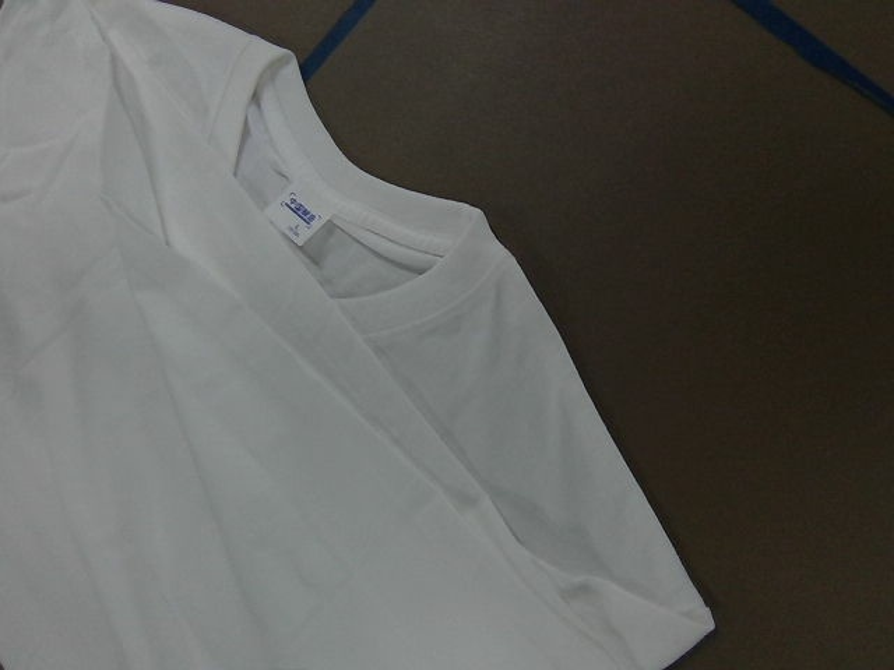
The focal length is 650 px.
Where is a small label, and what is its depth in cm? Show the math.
Position in the image: (299, 215)
Opposite edges: (281, 230), (315, 196)
Size in the image = √((315 - 281)² + (230 - 196)²) = 48 px
Real size ≈ 2.6 cm
Distance from the camera = focal length × real size / size in the image = 650 × 2.6 / 48 = 35.2 cm
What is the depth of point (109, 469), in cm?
37.2
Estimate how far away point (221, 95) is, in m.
0.362
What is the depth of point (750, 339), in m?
0.277
